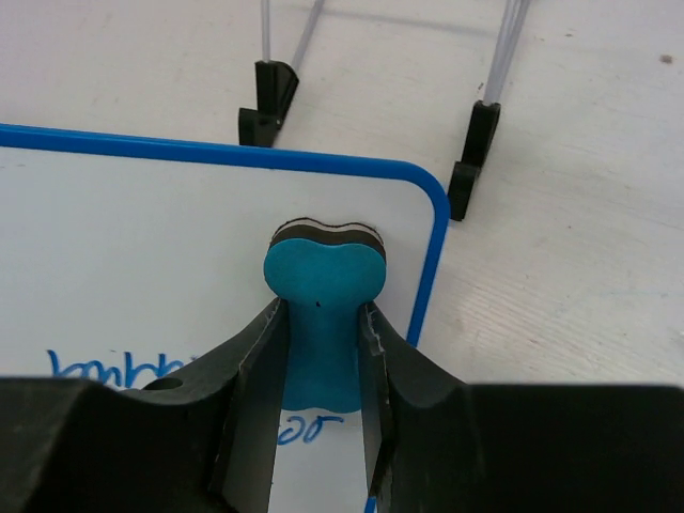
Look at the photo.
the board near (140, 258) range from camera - 14.6 centimetres
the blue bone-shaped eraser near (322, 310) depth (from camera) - 13.6 centimetres
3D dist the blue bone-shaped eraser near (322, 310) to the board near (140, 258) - 6.7 centimetres
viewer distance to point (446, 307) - 24.7 centimetres
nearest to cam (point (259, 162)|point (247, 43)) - Point (259, 162)
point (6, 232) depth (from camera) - 13.8 centimetres
